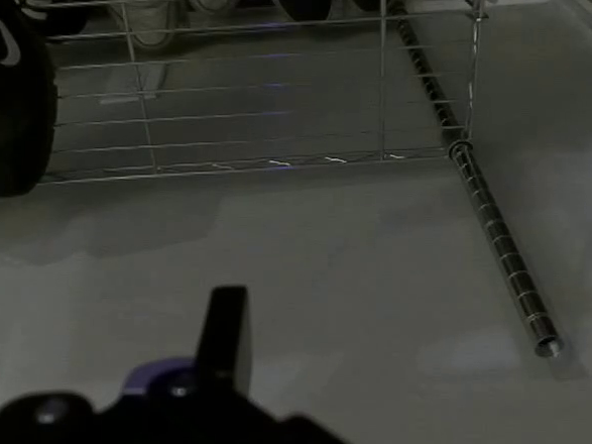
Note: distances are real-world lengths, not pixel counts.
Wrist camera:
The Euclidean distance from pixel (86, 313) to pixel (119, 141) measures 300 mm.
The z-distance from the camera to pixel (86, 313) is 610 mm.
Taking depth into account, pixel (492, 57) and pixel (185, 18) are 435 mm apart.
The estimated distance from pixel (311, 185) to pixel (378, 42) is 369 mm.
